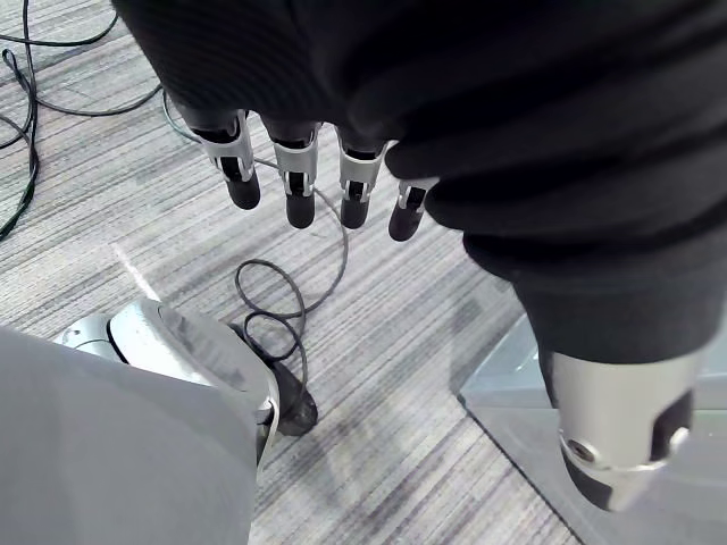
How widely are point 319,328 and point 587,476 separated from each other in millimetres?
438

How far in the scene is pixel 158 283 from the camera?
49.2 cm

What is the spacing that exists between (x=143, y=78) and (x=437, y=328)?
0.64 meters

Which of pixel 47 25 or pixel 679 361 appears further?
pixel 47 25

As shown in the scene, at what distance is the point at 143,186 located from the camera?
0.53 meters

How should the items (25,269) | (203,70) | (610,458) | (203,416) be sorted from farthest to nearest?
(25,269)
(203,416)
(610,458)
(203,70)

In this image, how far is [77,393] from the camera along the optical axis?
110 millimetres

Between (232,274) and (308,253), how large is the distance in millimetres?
118

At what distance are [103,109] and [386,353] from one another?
591 mm

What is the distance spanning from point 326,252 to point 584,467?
487 mm

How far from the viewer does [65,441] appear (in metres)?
0.10

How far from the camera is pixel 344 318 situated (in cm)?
53.0

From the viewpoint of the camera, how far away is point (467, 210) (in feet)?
0.20

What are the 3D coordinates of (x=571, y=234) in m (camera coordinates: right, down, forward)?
(0.038, -0.009, 0.064)

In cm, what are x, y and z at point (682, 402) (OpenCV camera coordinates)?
(7.9, 3.0, 8.7)

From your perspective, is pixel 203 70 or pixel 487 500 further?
pixel 487 500

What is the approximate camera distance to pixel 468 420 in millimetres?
514

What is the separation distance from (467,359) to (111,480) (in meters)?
0.49

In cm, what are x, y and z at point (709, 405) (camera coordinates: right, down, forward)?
(22.5, 8.2, 22.6)

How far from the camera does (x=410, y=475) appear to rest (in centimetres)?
48.1

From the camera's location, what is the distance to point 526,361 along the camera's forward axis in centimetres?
46.2

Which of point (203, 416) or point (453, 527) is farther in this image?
point (453, 527)

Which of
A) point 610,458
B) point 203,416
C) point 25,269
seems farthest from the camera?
point 25,269
